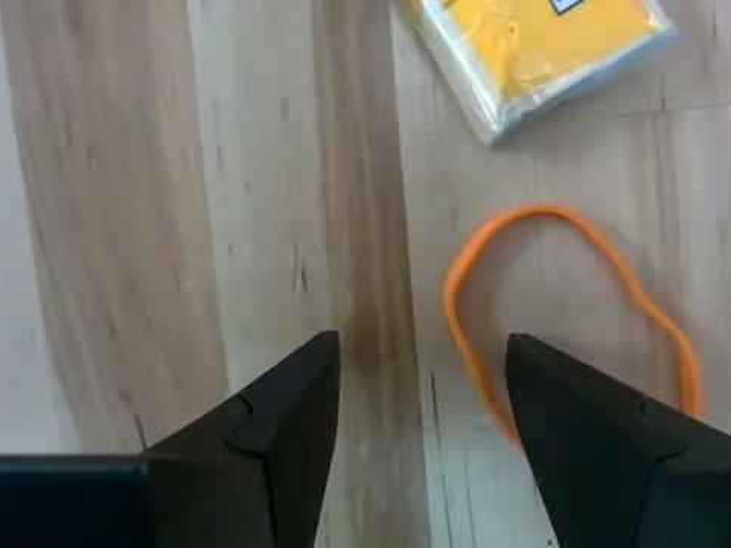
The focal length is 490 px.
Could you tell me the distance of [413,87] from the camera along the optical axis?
104 mm

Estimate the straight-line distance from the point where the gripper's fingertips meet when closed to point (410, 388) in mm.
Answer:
6

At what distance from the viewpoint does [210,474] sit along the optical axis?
0.05 m

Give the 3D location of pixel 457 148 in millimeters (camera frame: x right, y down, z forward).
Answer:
(20, -27, 104)

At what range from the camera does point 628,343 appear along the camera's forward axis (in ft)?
0.34

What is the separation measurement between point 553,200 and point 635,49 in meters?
0.03

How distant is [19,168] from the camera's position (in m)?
0.12

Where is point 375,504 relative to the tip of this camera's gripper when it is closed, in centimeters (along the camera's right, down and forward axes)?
(-1.1, 3.3, 0.3)

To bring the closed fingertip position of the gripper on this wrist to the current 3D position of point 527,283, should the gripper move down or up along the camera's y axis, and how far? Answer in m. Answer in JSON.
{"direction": "up", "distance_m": 0.018}

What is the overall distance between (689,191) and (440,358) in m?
0.06

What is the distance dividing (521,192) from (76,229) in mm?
100

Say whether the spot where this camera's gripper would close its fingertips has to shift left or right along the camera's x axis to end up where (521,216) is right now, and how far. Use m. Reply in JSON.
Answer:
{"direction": "right", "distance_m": 0.020}

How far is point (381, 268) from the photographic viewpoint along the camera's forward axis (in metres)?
0.11

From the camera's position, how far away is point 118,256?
11.4 centimetres

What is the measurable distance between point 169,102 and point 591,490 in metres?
0.11

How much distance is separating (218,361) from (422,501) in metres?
0.06

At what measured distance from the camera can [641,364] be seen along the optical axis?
0.10 metres

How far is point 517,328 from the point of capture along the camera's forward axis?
10.6 cm

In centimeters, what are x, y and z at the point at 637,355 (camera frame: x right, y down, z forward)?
(5.8, 1.7, 10.3)

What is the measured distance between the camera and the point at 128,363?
116 mm

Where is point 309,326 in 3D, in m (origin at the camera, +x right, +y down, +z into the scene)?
(-0.012, 0.012, 0.111)

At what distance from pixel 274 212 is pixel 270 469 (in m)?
0.06
